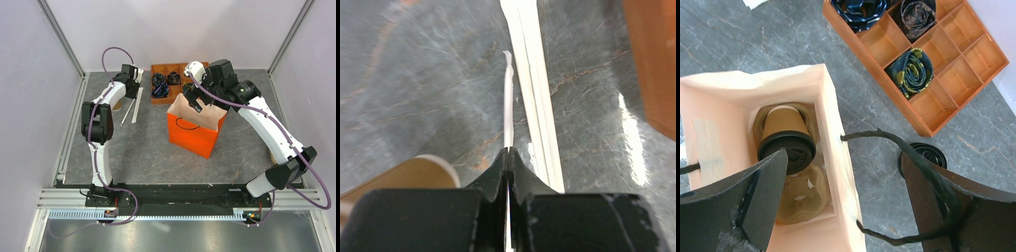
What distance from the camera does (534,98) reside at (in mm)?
165

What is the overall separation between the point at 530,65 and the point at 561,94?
0.033 m

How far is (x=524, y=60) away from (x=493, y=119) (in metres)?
0.055

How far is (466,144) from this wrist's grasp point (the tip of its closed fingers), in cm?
5.7

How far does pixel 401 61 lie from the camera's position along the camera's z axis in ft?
0.574

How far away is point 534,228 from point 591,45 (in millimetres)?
148

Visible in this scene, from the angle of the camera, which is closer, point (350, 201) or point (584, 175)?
point (350, 201)

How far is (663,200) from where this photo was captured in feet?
0.577

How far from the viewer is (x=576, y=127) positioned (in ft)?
0.552

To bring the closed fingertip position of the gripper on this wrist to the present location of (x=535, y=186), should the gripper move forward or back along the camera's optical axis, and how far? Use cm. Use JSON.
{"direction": "back", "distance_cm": 6.9}

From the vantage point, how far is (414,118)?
19.1cm

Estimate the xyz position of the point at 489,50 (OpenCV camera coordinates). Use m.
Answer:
(-0.017, -0.060, 0.160)

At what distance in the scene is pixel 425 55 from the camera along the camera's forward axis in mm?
170

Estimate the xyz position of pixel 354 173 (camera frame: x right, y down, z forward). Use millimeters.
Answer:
(-174, 52, 226)

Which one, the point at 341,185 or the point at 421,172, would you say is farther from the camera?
the point at 341,185

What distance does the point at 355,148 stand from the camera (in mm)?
214

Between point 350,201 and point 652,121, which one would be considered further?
point 652,121

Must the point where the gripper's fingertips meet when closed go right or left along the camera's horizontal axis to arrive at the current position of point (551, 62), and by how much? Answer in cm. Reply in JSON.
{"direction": "right", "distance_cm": 3.2}

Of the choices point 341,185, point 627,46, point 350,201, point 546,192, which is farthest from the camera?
point 341,185

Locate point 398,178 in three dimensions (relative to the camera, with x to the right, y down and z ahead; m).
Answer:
(-0.083, 0.038, 0.150)

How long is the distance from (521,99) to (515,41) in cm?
4.4

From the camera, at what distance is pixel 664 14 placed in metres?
0.098

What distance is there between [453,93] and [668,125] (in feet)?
0.516

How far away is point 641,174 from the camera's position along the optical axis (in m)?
0.172

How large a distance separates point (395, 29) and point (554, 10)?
128 millimetres

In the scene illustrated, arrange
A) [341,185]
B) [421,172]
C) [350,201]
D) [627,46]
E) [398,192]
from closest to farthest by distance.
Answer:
[398,192], [350,201], [627,46], [421,172], [341,185]

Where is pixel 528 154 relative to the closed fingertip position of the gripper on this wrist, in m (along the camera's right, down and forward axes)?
(0.017, 0.006, 0.033)
